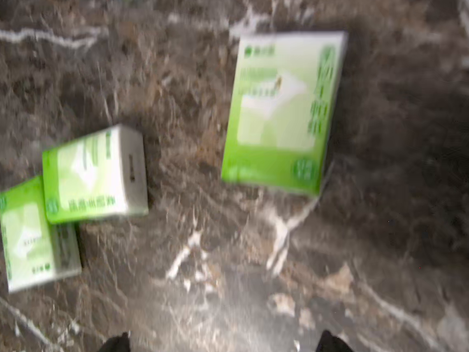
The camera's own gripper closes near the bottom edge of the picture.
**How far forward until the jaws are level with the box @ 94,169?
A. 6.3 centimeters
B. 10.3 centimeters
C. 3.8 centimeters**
B

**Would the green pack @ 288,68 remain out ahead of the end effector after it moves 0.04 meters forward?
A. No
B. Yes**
B

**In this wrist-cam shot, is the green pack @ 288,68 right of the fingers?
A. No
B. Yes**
B

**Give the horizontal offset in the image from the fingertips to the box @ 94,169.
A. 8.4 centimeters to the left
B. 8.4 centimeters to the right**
A

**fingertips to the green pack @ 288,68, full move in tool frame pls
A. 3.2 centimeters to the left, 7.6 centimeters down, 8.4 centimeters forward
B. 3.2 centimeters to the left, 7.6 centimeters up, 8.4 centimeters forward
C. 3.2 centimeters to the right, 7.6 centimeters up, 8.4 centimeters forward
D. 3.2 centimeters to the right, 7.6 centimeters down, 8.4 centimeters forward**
C

